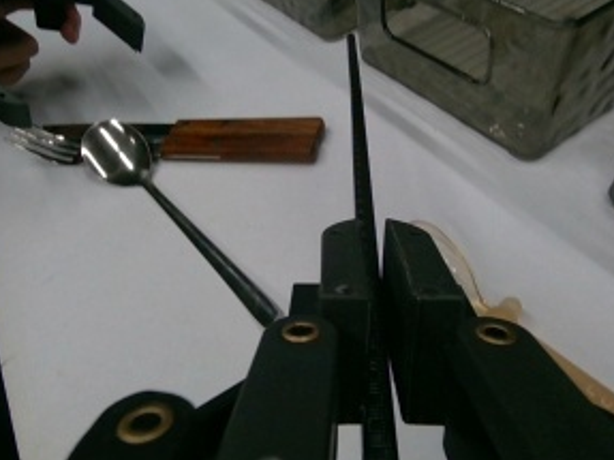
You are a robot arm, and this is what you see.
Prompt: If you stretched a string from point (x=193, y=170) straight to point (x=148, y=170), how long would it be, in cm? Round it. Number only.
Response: 3

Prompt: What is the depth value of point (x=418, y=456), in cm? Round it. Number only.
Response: 16

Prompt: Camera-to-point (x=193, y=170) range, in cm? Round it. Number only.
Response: 28

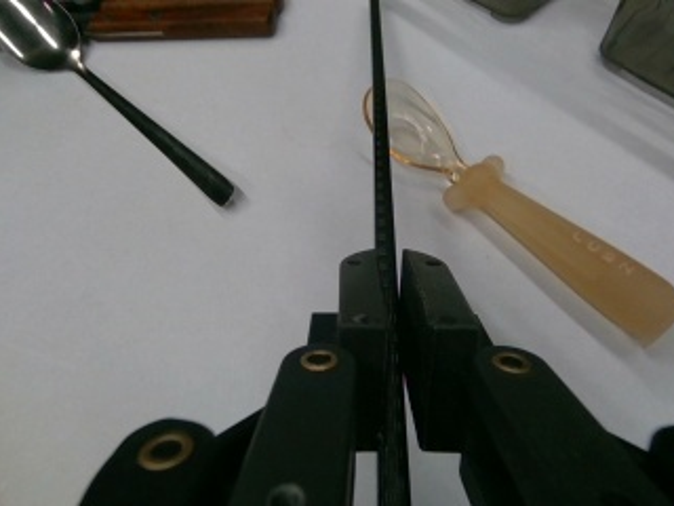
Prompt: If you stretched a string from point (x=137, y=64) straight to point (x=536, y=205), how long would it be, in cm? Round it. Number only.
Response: 20

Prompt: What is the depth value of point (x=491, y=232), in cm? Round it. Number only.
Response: 16

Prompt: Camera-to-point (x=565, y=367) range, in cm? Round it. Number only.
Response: 13

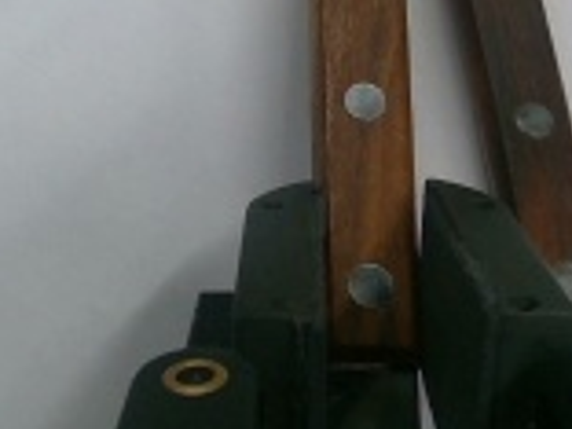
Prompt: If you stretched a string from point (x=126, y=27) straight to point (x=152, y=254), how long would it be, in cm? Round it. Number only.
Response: 4

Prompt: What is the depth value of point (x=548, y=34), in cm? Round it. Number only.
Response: 13

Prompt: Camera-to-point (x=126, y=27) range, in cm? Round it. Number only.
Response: 14

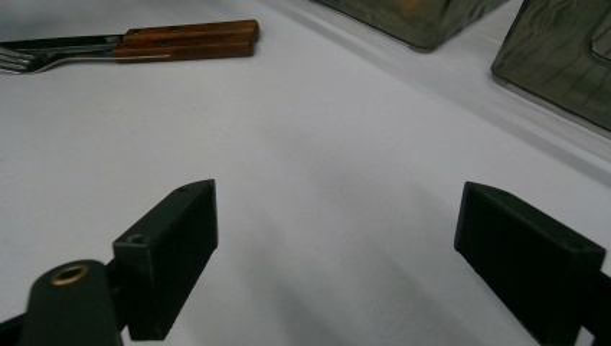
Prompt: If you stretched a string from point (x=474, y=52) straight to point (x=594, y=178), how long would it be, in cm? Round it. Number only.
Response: 10

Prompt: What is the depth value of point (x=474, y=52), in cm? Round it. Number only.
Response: 20

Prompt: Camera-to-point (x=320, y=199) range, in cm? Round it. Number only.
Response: 14

